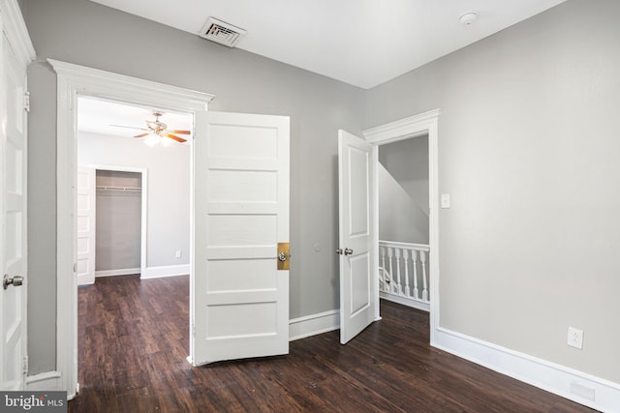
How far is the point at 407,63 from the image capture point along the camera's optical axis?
3.11 metres

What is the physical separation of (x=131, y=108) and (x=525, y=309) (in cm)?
495

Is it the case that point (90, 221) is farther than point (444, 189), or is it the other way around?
point (90, 221)

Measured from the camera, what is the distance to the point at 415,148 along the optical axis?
4715 mm

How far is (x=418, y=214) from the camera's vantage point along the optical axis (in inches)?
191

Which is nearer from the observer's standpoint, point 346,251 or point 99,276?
point 346,251

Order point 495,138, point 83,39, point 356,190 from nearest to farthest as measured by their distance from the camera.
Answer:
1. point 83,39
2. point 495,138
3. point 356,190

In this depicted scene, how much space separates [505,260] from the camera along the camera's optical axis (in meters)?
2.53

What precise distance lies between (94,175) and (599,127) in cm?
673

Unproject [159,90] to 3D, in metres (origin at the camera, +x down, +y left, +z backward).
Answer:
(-0.90, 1.16, -2.45)

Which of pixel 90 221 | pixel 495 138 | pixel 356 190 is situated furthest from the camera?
pixel 90 221

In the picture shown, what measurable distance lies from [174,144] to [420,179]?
4784mm

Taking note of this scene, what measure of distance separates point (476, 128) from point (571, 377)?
6.39 feet

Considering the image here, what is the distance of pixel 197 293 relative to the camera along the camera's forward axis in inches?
101

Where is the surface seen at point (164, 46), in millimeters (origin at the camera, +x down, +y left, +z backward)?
(-1257, 1147, -2502)

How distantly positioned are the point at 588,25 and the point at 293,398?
3.16m

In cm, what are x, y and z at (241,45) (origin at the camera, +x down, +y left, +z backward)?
(-142, 60, -281)

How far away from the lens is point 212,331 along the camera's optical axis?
2.59 m

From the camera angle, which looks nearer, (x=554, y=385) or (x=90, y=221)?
(x=554, y=385)

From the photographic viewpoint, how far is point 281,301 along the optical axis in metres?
2.77

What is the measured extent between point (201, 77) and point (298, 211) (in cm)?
148

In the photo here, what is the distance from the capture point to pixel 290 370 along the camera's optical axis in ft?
8.22

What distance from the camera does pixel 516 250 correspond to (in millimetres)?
2463
